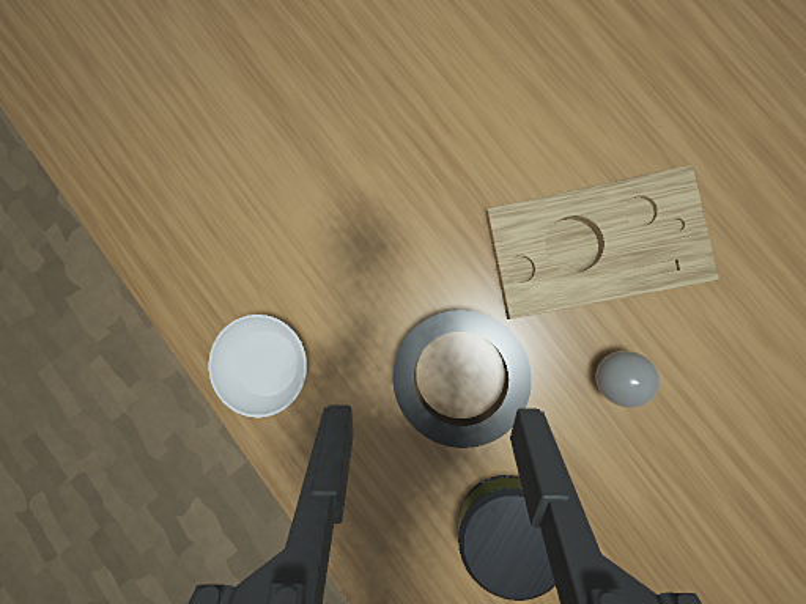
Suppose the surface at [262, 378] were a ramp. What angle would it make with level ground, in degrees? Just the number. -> 0
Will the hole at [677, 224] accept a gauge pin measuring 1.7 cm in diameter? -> No.
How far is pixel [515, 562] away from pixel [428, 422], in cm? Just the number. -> 12.1
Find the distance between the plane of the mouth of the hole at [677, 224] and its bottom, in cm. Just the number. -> 0.4
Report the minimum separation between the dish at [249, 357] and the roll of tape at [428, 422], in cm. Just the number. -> 7.4
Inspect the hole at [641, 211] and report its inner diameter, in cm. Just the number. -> 2.5
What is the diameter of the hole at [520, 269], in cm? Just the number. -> 2.3
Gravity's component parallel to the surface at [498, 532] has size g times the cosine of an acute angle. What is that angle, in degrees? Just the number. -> 90
